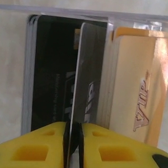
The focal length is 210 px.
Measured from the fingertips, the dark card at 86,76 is 2.8 cm away.
